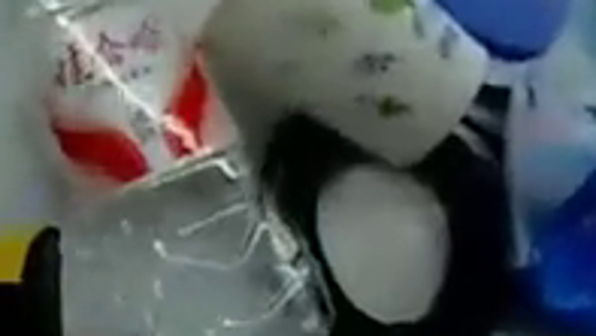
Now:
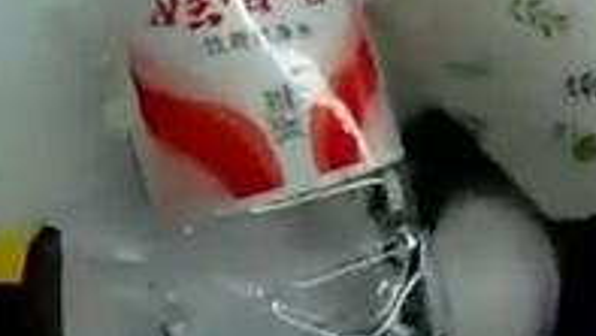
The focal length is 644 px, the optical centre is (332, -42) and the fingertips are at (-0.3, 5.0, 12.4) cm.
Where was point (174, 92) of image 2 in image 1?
[76, 127]
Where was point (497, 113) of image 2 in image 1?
[315, 94]
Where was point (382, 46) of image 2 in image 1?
[214, 66]
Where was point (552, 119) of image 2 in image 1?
[353, 92]
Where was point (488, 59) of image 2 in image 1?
[293, 58]
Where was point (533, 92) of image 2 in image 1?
[333, 75]
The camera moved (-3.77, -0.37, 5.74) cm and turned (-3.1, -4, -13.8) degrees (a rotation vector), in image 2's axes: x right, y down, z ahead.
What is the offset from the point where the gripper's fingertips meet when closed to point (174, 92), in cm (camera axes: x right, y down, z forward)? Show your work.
Same point in image 1: (76, 127)
Lens distortion: too large to triangulate
Depth by eye ≈ 10.3 cm
Right of the camera = (x - centre x) · depth / focal length = (174 - 332) · 10.3 / 644 = -2.5 cm
Down from the camera = (y - centre y) · depth / focal length = (92 - (-42)) · 10.3 / 644 = 2.1 cm
Offset = (right, down, depth) - fingertips = (-2.5, 2.1, 10.3) - (-0.3, 5.0, 12.4) = (-2.2, -2.9, -2.1) cm
Would the fingertips close on that exact spot? no
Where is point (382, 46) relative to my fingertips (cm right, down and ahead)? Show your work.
Same point in image 1: (214, 66)
Lens distortion: small
Without the rotation = (214, 66) rotated by (3.1, 4, 13.8) degrees = (242, 4)
Shift in x = 242 - 382 = -140 px
Pixels from centre = 242 - 332 = -90 px
Depth = (focal length · move right - pixels from centre · move ahead) / shift = (644 · (-3.77) - (-90) · 5.74) / (-140) = (-2427.88 - (-516.6)) / (-140) = -1911.28 / (-140) = 13.7 cm
Right of the camera = (x - centre x) · depth / focal length = (382 - 332) · 13.7 / 644 = 1.1 cm
Down from the camera = (y - centre y) · depth / focal length = (46 - (-42)) · 13.7 / 644 = 1.9 cm
Offset = (right, down, depth) - fingertips = (1.1, 1.9, 13.7) - (-0.3, 5.0, 12.4) = (1.4, -3.1, 1.3) cm
Would the fingertips close on that exact spot? no
